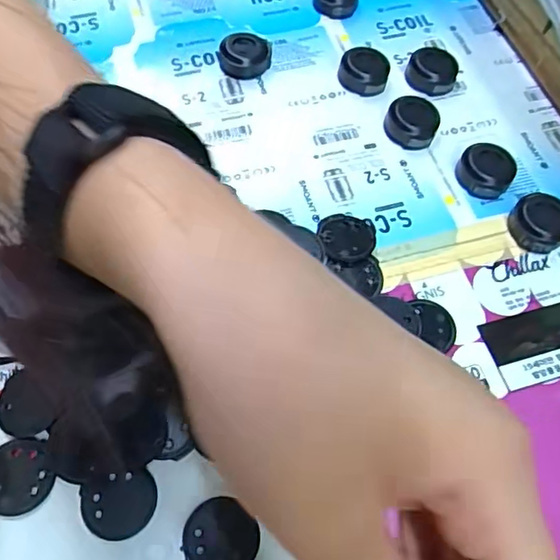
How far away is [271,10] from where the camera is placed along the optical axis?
1.238 feet

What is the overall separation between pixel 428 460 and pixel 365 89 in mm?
275

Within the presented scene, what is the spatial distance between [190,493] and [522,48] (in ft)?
1.072

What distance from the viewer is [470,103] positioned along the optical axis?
335 mm

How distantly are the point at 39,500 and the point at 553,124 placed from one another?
331 millimetres

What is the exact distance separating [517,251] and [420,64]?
5.05 inches

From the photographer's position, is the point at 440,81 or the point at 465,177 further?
the point at 440,81

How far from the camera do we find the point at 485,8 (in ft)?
1.243

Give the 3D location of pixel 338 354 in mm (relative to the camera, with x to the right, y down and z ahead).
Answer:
(11, 14, 104)

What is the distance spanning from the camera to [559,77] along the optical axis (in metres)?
0.325

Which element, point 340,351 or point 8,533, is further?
point 8,533

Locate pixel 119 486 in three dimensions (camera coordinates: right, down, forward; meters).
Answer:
(-0.066, 0.084, 0.228)

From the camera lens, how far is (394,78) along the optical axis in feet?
1.119

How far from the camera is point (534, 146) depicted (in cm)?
32.5

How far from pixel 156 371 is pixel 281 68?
0.784ft

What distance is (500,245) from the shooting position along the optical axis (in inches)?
11.39

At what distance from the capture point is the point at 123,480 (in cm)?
22.9

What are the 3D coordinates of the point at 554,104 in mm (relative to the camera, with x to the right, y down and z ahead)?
(165, -105, 336)

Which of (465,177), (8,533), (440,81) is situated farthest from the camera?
(440,81)

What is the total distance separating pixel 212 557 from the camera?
0.715 ft

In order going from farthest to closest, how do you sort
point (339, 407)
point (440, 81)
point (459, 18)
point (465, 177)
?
point (459, 18), point (440, 81), point (465, 177), point (339, 407)

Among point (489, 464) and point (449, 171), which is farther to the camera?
point (449, 171)

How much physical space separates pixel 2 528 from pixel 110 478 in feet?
0.143
